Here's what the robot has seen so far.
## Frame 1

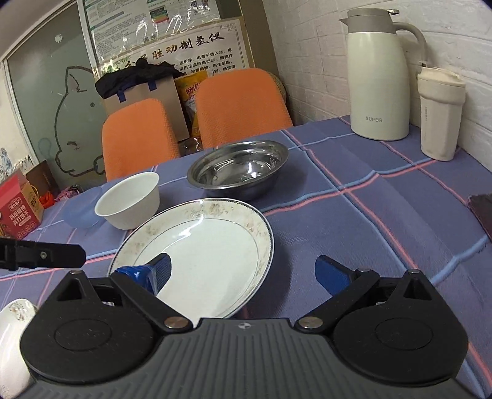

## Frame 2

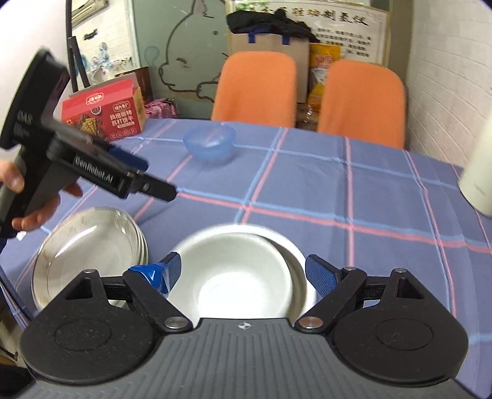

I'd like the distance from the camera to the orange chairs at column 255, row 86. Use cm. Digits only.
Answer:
86.0
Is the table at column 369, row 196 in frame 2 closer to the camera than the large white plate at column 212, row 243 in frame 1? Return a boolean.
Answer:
false
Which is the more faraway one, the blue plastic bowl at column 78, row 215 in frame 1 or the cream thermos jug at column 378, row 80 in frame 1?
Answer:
blue plastic bowl
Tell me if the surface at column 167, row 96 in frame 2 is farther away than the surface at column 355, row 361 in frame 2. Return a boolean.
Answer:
true
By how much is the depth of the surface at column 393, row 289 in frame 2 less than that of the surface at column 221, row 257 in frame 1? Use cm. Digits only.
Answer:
15.7
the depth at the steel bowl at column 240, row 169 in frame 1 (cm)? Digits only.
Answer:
34.5
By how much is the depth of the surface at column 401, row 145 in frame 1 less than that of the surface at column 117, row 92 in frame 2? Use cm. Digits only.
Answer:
13.4
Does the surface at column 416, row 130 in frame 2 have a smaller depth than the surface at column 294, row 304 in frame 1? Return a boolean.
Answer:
false
